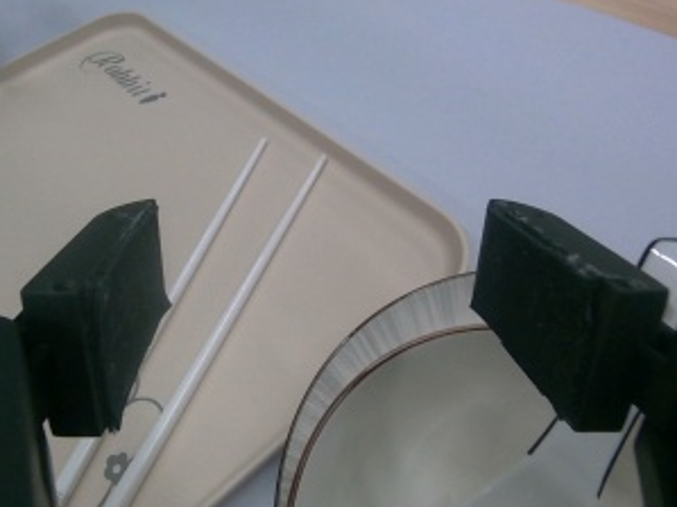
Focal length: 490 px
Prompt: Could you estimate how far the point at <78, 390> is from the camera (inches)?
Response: Roughly 2.8 inches

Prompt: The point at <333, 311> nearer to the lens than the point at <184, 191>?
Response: Yes

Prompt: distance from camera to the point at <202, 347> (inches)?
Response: Roughly 8.5 inches

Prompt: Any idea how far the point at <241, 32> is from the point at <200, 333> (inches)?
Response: Roughly 10.8 inches

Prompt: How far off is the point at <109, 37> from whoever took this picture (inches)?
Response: Roughly 15.8 inches

